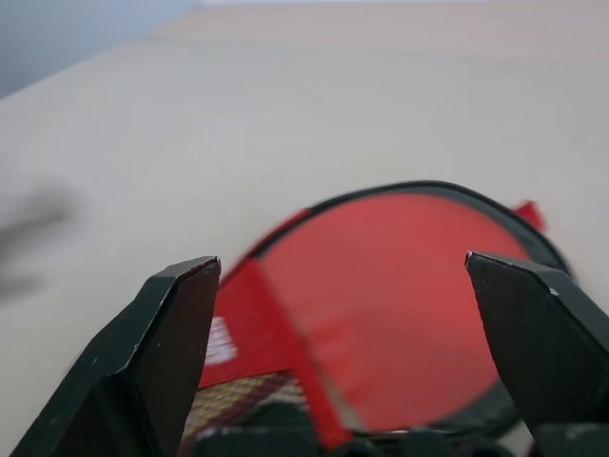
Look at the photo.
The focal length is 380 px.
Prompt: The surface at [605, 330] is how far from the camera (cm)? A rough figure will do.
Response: 6cm

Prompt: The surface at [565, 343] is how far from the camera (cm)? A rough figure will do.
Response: 7cm

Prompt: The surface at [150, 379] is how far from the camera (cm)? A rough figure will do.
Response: 6cm

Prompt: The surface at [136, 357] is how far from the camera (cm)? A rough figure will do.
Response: 6cm

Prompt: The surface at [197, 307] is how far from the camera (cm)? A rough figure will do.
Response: 8cm

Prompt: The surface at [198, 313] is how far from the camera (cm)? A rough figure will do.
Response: 8cm

